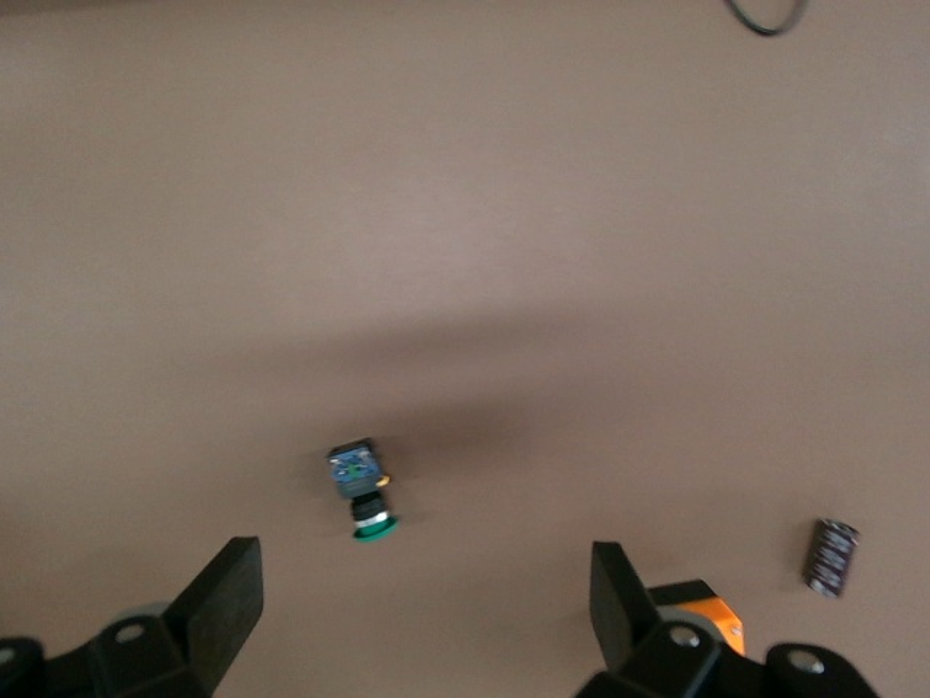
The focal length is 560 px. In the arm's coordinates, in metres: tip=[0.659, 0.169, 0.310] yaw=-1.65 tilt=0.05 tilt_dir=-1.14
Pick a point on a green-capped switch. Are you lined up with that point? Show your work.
Green-capped switch: at (362, 495)
Where the gripper would land: (437, 387)
Offset right in the image: about -0.062 m
Offset up in the image: about -0.086 m
Image right, in the arm's axes = (cos(yaw), sin(yaw)) = (cos(-1.65), sin(-1.65)) = (-0.079, -0.997)
Image up, in the arm's axes = (-sin(yaw), cos(yaw)) = (0.997, -0.079)
Move = offset right * image right + offset up * image up = -0.062 * (-0.079, -0.997) + (-0.086) * (0.997, -0.079) = (-0.081, 0.069) m
Target = tip + move = (0.659, 0.169) + (-0.081, 0.069) = (0.578, 0.238) m
Distance to move = sqrt((-0.081)^2 + 0.069^2) = 0.106 m
Lined up (within 0.02 m)? 0.106 >= 0.02, so no
